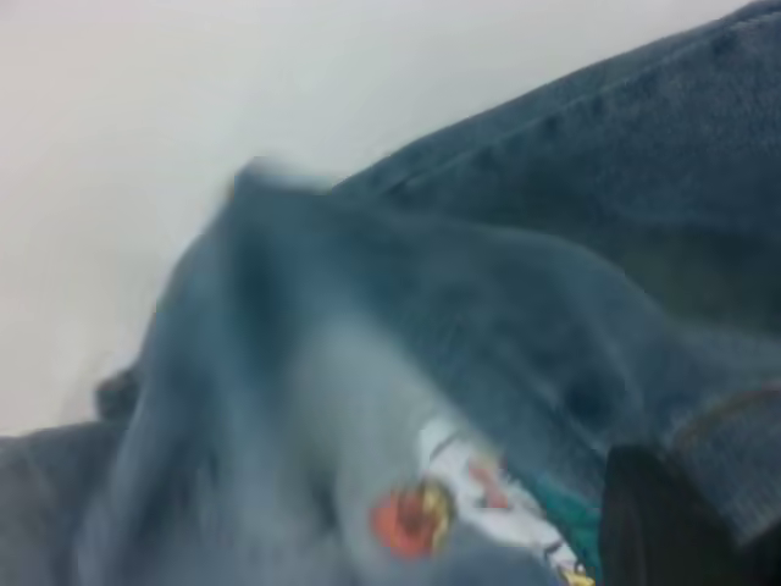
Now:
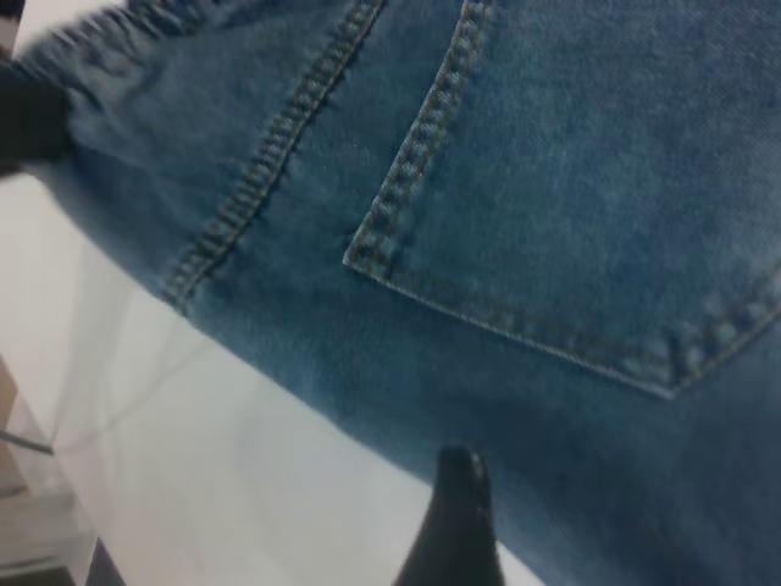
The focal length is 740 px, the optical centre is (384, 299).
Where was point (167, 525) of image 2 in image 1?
out of view
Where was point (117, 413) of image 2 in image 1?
out of view
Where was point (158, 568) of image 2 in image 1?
out of view
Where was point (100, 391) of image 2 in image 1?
out of view
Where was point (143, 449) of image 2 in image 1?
out of view
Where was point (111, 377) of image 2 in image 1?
out of view
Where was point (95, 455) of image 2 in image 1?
out of view
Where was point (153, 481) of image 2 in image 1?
out of view
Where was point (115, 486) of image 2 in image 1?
out of view
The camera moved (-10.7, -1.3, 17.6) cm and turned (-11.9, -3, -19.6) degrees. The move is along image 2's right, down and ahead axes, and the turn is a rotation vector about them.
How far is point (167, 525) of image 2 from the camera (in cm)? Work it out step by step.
Match in image 1: out of view, so can't triangulate
Estimated depth: about 39.4 cm
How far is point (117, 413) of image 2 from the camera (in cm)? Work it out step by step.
Match in image 1: out of view, so can't triangulate
Estimated depth: about 43.8 cm
